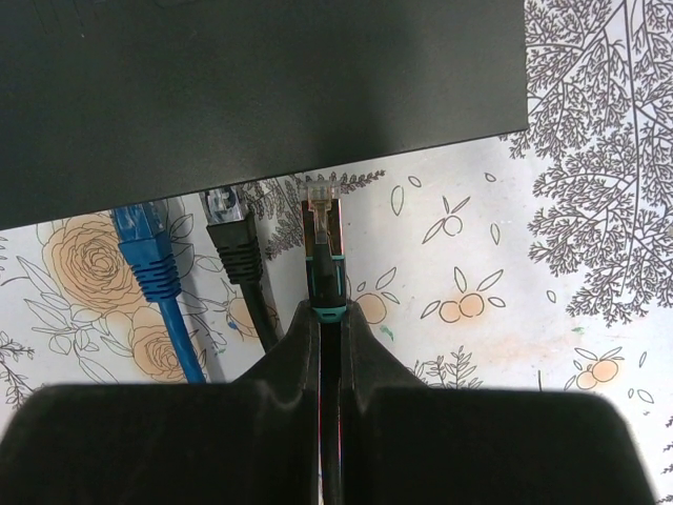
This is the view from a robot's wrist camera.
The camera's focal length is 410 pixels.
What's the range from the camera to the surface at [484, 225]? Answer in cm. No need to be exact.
14 centimetres
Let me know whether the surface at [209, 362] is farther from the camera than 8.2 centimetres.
yes
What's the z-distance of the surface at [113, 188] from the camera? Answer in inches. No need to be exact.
4 inches
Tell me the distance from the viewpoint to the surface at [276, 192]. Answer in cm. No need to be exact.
14 centimetres
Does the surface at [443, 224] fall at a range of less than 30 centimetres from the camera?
yes
